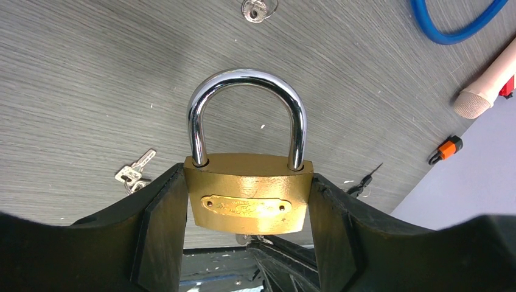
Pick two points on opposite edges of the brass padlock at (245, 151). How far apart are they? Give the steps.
Actual span: about 5.7 cm
Endpoints: (192, 149), (303, 154)
Apparent span = sqrt((303 - 192)^2 + (154 - 149)^2) = 111 px
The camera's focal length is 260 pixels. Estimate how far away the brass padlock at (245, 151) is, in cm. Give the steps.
Depth = focal length * actual span / apparent span = 260 * 5.7 / 111 = 13.4 cm
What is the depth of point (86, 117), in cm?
19.2
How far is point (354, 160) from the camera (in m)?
0.41
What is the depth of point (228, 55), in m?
0.22
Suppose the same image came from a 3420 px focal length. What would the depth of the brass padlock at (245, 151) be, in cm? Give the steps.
Depth = focal length * actual span / apparent span = 3420 * 5.7 / 111 = 175.6 cm
